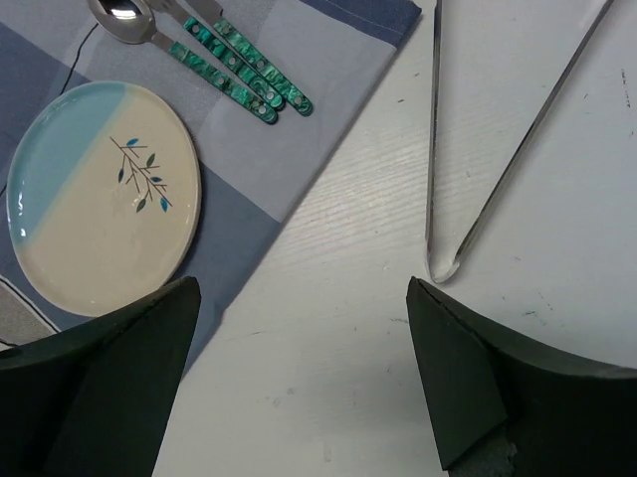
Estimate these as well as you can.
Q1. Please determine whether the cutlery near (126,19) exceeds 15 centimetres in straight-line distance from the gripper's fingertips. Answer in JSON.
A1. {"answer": true}

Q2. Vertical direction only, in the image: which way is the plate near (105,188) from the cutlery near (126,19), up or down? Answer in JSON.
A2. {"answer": "down"}

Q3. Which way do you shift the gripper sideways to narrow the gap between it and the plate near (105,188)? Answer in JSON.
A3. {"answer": "left"}

